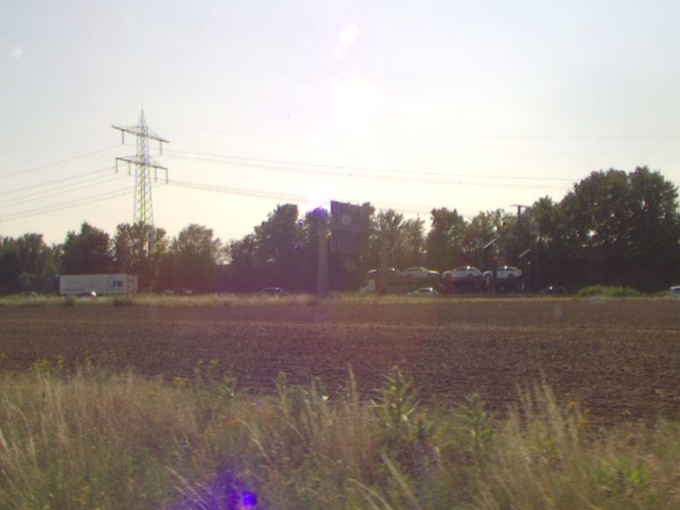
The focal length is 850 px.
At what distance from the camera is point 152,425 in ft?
22.1

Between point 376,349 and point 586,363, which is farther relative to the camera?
point 376,349

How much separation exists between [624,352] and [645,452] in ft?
31.9

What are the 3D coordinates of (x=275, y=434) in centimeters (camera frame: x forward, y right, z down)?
(609, -47, 125)

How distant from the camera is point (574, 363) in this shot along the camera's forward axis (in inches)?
539

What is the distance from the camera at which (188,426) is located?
256 inches

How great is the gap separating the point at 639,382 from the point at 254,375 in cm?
527

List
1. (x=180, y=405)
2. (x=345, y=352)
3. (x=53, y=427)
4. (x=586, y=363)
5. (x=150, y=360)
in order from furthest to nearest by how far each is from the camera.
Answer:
(x=345, y=352), (x=150, y=360), (x=586, y=363), (x=180, y=405), (x=53, y=427)

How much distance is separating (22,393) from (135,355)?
737 centimetres

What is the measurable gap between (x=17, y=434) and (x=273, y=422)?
7.13 ft

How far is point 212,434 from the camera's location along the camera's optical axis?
236 inches

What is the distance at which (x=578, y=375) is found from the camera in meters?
11.9

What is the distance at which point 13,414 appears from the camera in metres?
7.33

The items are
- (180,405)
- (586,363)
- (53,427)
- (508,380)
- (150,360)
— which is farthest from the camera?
(150,360)

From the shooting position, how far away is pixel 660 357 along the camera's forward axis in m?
14.2

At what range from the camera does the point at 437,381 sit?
11.4m

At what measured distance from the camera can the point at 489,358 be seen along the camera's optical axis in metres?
14.4

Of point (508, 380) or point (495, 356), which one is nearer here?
point (508, 380)

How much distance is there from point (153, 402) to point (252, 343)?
11169 millimetres

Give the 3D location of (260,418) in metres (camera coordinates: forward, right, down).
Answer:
(6.25, -0.60, 1.18)

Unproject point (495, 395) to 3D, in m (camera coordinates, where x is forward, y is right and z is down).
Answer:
(10.27, 1.85, 1.62)

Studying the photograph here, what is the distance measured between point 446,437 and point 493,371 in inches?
255

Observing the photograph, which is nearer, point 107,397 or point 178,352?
point 107,397
